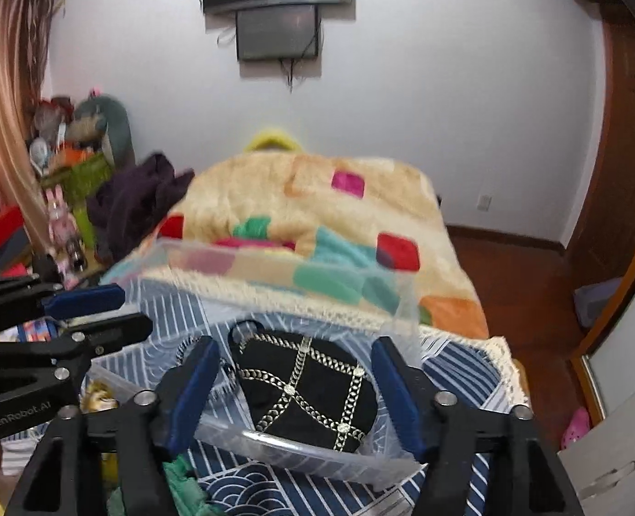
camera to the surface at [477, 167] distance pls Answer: Around 55.6 in.
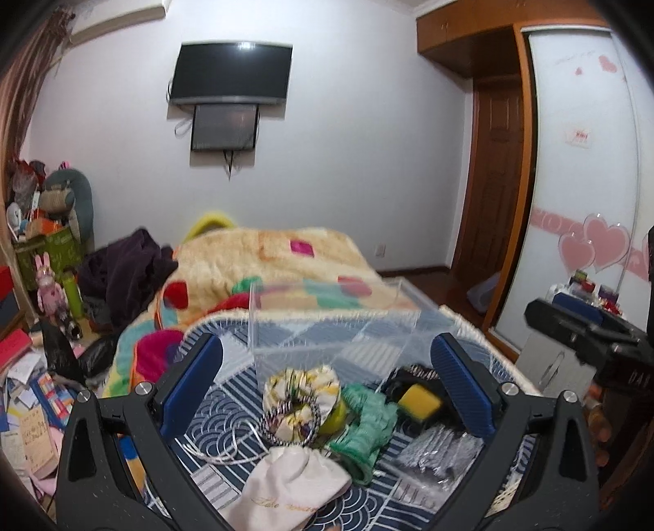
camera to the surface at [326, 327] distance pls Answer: Around 15.7 in.
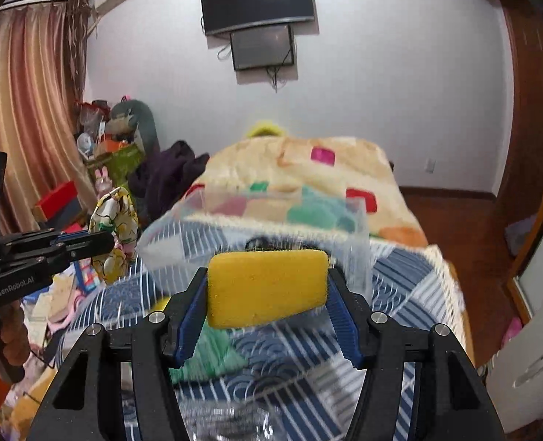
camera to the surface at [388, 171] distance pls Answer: Around 28.4 in.
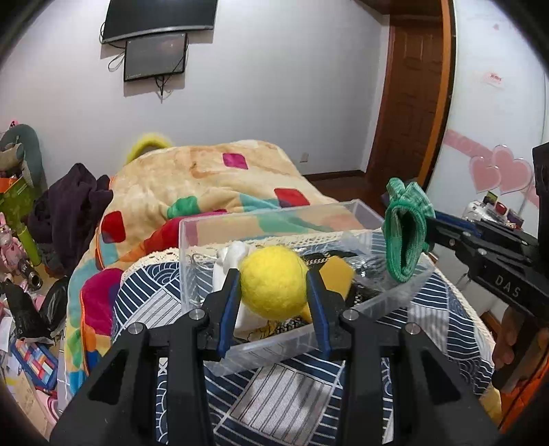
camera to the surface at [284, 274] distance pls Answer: Around 4.7 in.
